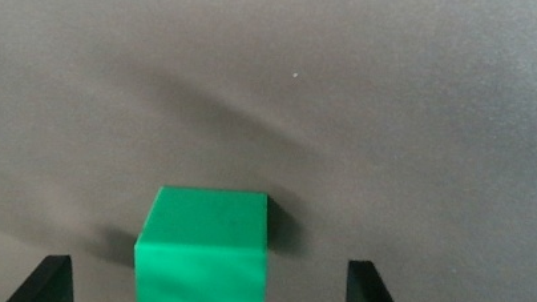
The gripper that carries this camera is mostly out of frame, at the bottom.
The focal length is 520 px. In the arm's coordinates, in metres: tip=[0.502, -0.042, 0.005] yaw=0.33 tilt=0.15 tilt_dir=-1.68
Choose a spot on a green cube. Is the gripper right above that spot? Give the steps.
Green cube: at (202, 288)
Spot straight below the gripper: (209, 296)
Error right in the picture ≈ 0.002 m
Error up in the picture ≈ 0.022 m
Picture right, in the arm's axes = (cos(yaw), sin(yaw)) = (cos(0.33), sin(0.33)) = (0.946, 0.324)
Picture up, in the arm's axes = (-sin(yaw), cos(yaw)) = (-0.324, 0.946)
Move = error right * picture right + error up * picture up = 0.002 * (0.946, 0.324) + 0.022 * (-0.324, 0.946) = (-0.005, 0.021) m
Goal = tip + move = (0.502, -0.042) + (-0.005, 0.021) = (0.497, -0.021) m
Length of the move = sqrt((-0.005)^2 + 0.021^2) = 0.022 m
Lined up (within 0.02 m)? 0.022 >= 0.02, so no
